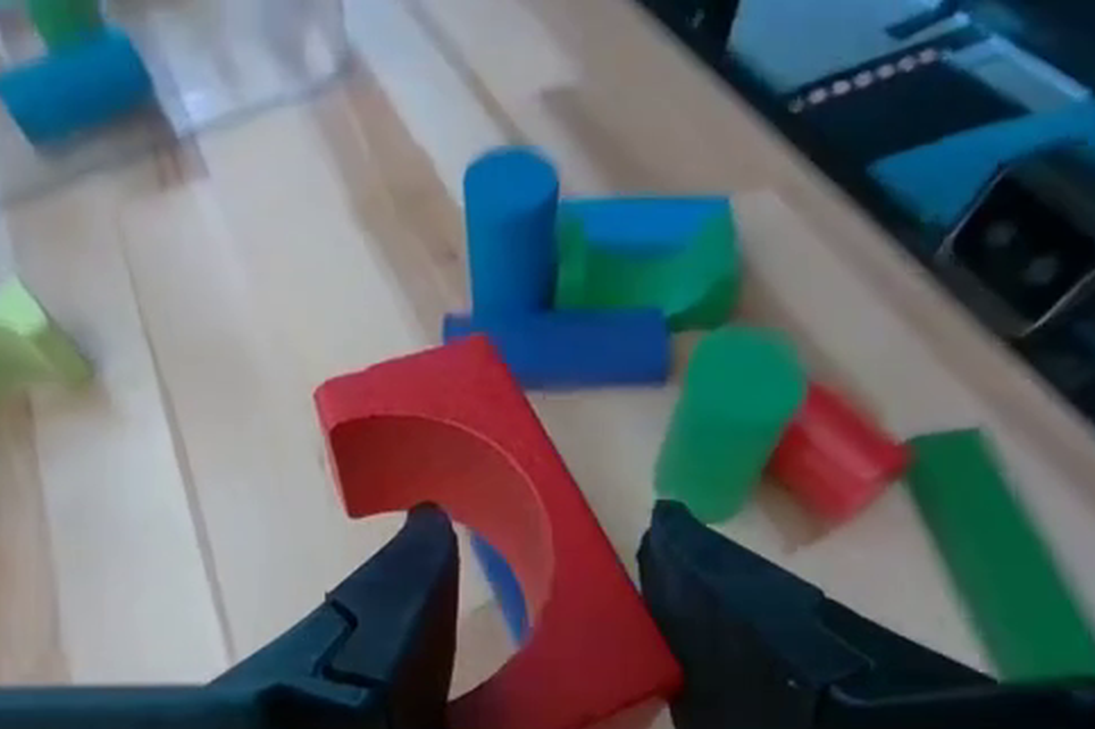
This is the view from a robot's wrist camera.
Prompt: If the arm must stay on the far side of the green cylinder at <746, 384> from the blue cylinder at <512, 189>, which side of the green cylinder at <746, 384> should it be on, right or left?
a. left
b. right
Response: b

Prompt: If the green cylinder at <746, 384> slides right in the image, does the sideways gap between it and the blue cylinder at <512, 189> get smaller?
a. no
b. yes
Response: a

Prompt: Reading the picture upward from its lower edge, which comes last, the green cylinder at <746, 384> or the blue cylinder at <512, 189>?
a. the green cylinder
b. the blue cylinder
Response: b

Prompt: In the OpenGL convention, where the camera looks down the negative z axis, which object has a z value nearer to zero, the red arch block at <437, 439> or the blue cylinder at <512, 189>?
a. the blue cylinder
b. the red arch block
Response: b

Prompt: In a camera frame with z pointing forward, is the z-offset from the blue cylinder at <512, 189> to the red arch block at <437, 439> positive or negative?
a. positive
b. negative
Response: b

